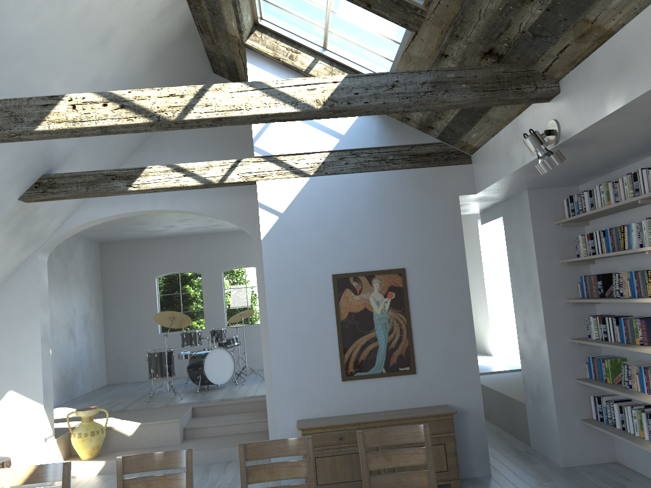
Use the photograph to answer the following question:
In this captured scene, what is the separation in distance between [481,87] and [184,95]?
78.5 inches

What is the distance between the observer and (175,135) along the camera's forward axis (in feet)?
22.8

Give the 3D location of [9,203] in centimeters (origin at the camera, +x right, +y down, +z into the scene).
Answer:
(-307, -40, 548)

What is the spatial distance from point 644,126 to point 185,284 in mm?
9889

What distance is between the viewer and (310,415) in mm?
5457

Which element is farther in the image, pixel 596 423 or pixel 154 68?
pixel 154 68

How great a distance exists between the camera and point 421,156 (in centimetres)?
579

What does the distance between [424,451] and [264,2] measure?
4204 millimetres

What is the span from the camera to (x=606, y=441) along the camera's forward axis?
18.3ft

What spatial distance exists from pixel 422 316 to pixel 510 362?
456 cm

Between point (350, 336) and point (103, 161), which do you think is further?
point (103, 161)

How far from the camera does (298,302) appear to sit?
5.56 metres

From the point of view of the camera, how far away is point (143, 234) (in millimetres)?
11150

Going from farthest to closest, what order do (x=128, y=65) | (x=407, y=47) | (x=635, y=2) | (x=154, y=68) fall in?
(x=154, y=68) → (x=128, y=65) → (x=407, y=47) → (x=635, y=2)

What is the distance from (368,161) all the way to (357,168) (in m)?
0.13

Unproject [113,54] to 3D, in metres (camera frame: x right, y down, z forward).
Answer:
(-1.90, -1.70, 5.05)

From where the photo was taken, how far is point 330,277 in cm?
560

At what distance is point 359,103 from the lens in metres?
3.76

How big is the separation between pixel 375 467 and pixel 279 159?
3.24 metres

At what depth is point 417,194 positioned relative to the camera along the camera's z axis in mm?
5730

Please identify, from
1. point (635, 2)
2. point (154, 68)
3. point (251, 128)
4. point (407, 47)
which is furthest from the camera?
point (251, 128)

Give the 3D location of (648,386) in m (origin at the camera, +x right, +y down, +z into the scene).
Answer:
(2.64, 1.17, 4.62)
